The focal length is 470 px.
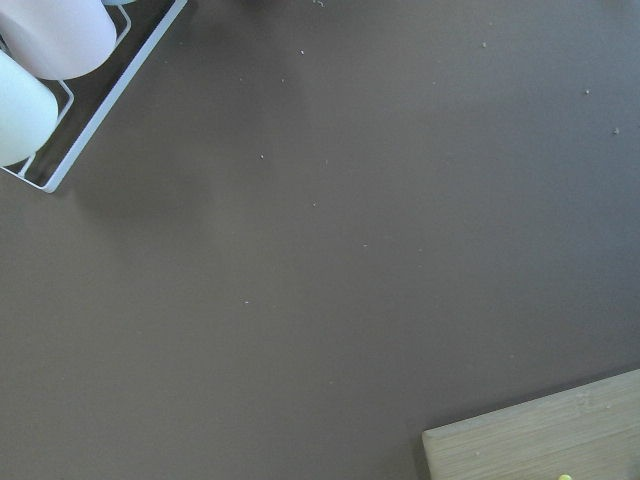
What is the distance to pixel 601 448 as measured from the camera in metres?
0.405

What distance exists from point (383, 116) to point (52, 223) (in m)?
0.317

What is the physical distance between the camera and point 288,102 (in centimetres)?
44.3

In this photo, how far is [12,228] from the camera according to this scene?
15.94 inches

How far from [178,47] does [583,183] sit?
41.3 cm

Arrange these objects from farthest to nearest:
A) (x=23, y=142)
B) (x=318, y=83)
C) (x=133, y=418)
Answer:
(x=318, y=83) > (x=133, y=418) > (x=23, y=142)

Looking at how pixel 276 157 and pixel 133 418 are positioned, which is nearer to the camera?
pixel 133 418

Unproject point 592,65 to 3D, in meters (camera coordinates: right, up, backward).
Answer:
(0.279, 0.182, -0.475)

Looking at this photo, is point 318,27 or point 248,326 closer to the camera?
point 248,326

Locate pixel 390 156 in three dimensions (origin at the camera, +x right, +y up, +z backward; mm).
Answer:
(67, 82, -442)

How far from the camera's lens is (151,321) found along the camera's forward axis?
401mm

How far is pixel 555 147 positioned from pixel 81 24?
0.422 metres

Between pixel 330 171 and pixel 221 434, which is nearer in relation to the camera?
pixel 221 434

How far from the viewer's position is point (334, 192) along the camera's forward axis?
0.432m

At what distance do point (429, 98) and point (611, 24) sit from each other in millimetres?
219

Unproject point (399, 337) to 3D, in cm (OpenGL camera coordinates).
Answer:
(7.0, -8.4, -41.5)

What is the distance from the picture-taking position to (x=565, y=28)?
0.479 m

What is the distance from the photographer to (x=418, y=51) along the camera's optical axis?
0.462 m

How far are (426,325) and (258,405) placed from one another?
0.163 metres

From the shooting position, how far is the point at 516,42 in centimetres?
47.2

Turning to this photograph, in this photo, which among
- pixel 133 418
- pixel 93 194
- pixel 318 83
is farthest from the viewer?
pixel 318 83

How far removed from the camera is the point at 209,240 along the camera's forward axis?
0.416 m

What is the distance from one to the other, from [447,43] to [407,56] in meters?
0.044
